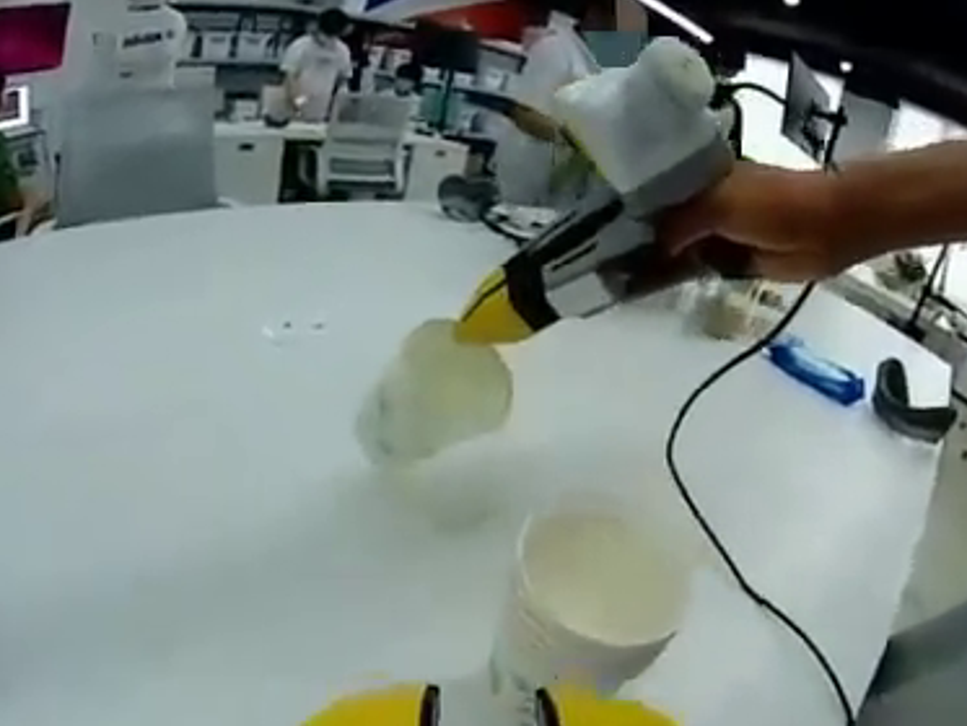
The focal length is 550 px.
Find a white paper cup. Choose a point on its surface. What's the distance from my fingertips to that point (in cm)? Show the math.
Where the fingertips would meet: pixel (474, 641), depth ≈ 12.4 cm
White paper cup: pixel (431, 395), depth ≈ 30.1 cm
Forward = object depth − fingertip depth = 30.1 − 12.4 = 17.7 cm
Right of the fingertips ≈ -2.7 cm
Down from the fingertips ≈ -7.0 cm
Straight-line distance = √(forward² + right² + down²) = √(17.7² + (-2.7)² + (-7.0)²) = 19.2 cm
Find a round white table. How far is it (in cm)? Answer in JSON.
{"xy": [84, 509], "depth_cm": 29.5}
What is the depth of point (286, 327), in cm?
55.8
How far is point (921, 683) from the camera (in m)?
0.29
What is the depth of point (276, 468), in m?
0.38
